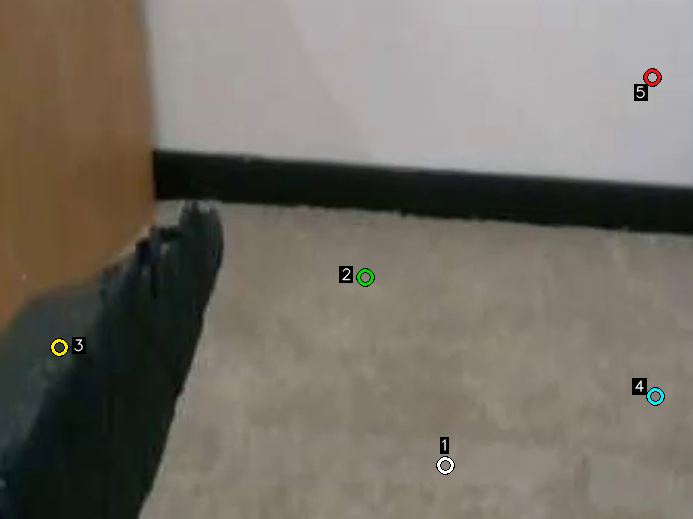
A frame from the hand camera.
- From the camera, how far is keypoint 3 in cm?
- 8.9 cm
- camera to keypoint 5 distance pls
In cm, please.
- 84.9 cm
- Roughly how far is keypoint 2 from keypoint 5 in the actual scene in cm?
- 38.4 cm
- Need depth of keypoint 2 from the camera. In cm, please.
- 84.1 cm
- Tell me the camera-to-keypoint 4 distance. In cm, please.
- 66.0 cm
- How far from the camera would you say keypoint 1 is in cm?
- 60.8 cm
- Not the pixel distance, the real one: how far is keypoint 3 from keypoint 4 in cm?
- 65.9 cm
